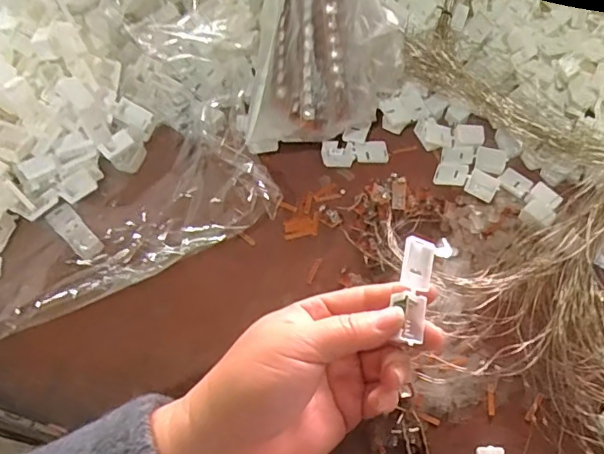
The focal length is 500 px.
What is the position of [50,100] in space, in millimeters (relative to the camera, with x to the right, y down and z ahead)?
(-186, -94, 439)

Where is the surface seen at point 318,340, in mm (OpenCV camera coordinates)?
(9, 54, 234)

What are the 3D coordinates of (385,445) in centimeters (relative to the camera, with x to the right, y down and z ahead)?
(5.6, 14.5, 31.3)

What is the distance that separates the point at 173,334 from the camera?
38.8 cm

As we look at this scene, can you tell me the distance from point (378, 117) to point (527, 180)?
142mm

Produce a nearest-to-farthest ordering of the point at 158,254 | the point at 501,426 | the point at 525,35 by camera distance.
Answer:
the point at 501,426, the point at 158,254, the point at 525,35

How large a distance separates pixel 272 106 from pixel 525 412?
0.984 feet

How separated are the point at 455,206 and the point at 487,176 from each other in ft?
0.124

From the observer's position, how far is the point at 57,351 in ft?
1.195

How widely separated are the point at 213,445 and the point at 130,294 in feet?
0.580

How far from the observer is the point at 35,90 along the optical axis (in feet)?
1.445

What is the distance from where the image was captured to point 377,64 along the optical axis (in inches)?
16.29

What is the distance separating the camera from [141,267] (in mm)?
389

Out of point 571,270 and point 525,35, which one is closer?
point 571,270

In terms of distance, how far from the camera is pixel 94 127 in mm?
450

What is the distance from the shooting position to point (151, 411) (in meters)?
0.252

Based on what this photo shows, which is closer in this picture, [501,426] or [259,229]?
[501,426]

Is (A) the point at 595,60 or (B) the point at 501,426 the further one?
(A) the point at 595,60

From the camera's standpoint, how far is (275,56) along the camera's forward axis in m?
0.415

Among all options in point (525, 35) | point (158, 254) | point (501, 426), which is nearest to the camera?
point (501, 426)

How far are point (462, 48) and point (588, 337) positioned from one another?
28.9cm

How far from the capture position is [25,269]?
40.7 centimetres

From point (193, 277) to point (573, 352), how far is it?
0.281m
